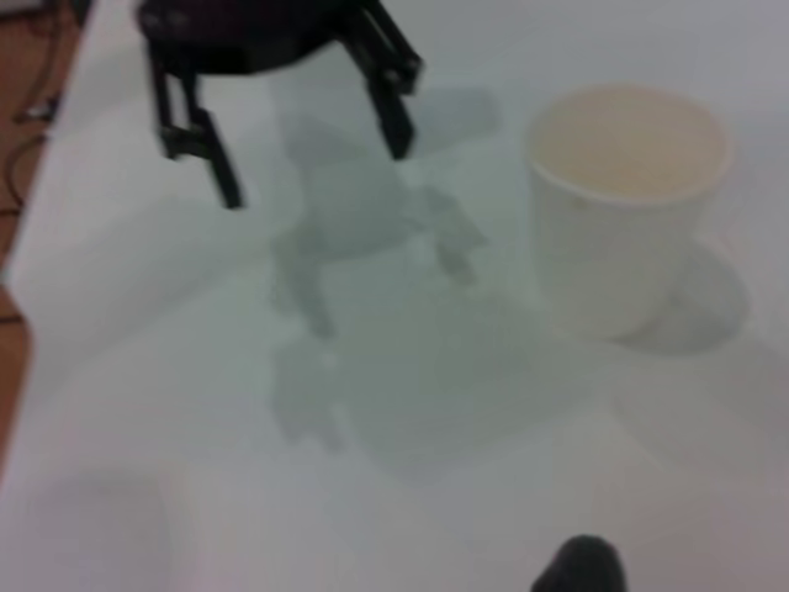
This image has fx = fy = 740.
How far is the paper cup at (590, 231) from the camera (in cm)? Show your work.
Physical span ~ 10.4 cm
Endpoints: (552, 315), (656, 90)
Span in pixels = sqrt((656 - 552)**2 + (315 - 90)**2) = 248 px
Depth = focal length * physical span / span in pixels = 740 * 10.4 / 248 = 31.0 cm
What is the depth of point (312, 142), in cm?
43.7
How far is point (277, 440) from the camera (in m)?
0.30
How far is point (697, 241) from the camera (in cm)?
36.7
